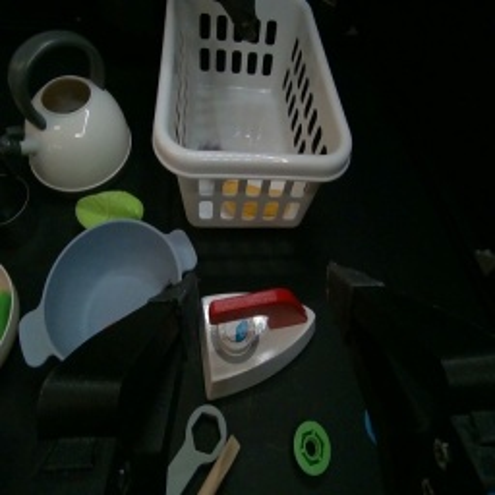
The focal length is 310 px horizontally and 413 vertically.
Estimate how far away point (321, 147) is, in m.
0.351
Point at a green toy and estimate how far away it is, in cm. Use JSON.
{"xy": [107, 203], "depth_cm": 33.5}
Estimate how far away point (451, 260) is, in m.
0.401
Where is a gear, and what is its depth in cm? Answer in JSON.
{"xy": [316, 447], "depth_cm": 26.7}
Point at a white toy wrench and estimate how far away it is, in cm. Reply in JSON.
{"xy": [196, 457], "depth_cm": 25.0}
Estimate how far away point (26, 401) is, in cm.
25.6
